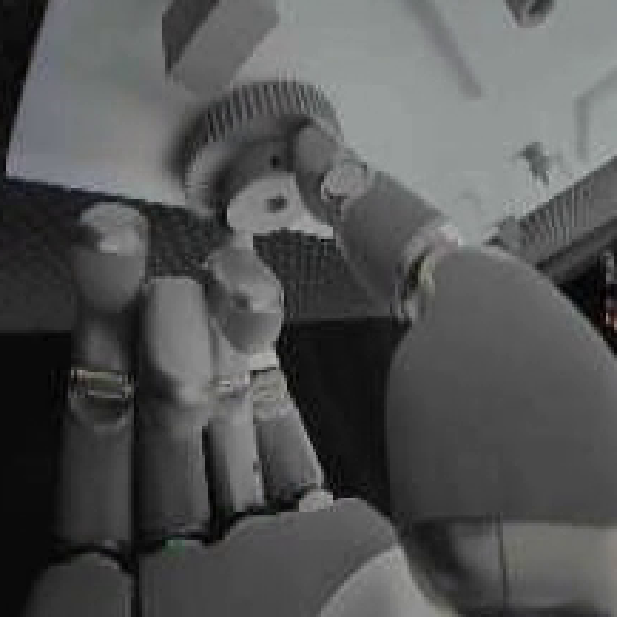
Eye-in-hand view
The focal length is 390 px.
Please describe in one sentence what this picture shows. The picture is a greyish close view of a jointed robotic hand holding a toothed round part at the edge of a pale work surface on which other objects are placed.
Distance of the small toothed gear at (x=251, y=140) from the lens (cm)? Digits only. 12.3
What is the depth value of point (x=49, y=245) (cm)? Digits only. 15.5
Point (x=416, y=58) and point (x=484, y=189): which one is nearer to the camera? point (x=416, y=58)
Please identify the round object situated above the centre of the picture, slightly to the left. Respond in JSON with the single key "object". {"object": "gear-like wheel with a ridged rim"}
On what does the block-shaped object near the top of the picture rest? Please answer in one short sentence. The block-shaped object rests on a light-coloured surface.
